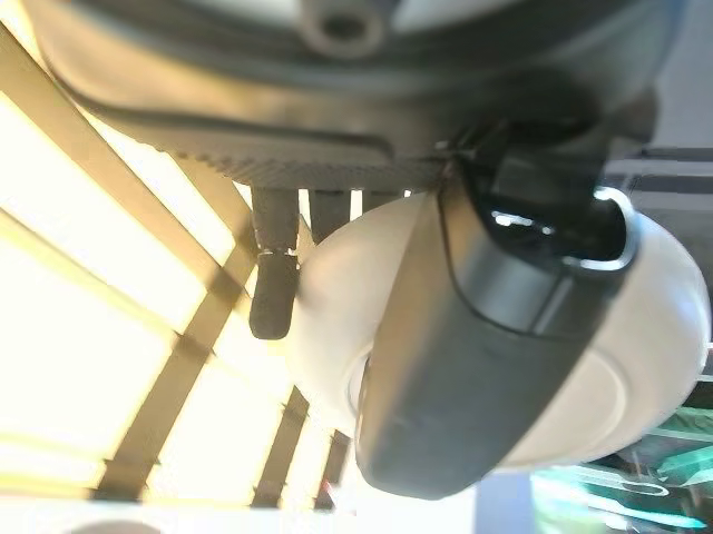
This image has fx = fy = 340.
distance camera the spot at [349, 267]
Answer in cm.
About 9.5 cm from the camera.

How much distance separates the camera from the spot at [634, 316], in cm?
That's 7.8 cm.

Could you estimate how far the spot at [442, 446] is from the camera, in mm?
77 mm.

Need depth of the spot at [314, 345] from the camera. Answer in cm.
10.7 cm or so.

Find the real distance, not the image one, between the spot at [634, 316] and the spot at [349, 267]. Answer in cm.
That's roughly 7.0 cm.

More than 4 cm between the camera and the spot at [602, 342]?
Yes.

